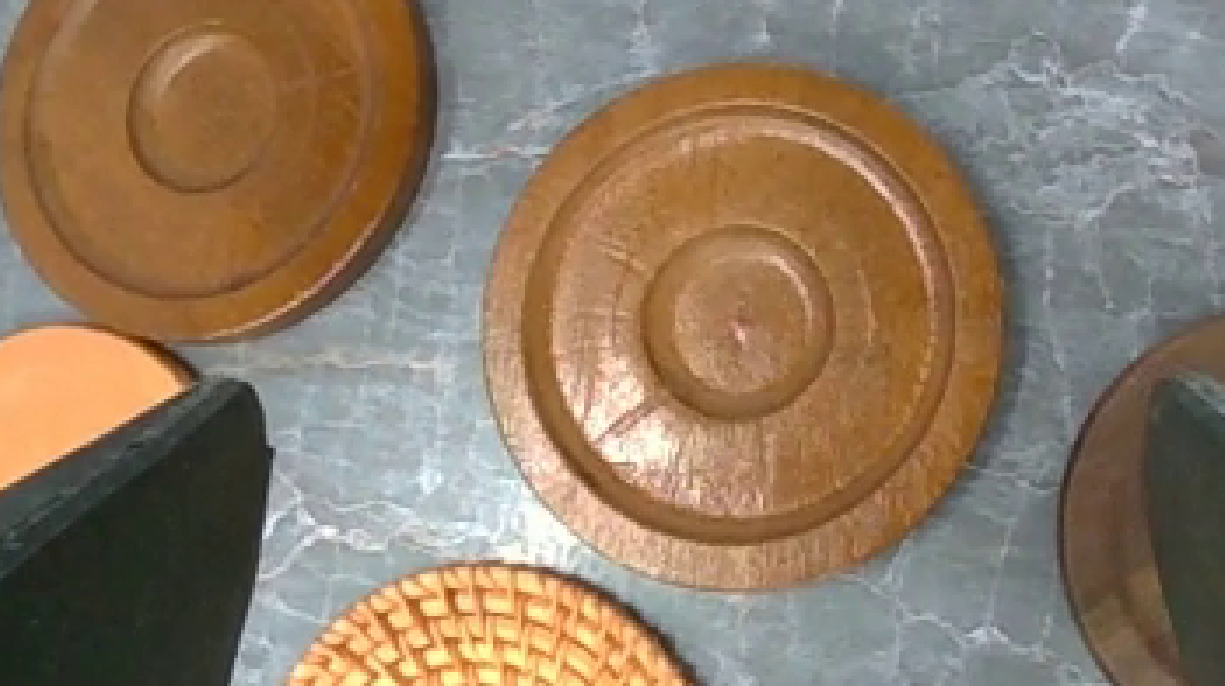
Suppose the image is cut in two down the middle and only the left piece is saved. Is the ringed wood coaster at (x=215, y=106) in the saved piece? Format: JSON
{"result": "yes"}
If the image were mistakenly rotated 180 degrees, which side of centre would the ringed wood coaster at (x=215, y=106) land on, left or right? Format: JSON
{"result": "right"}
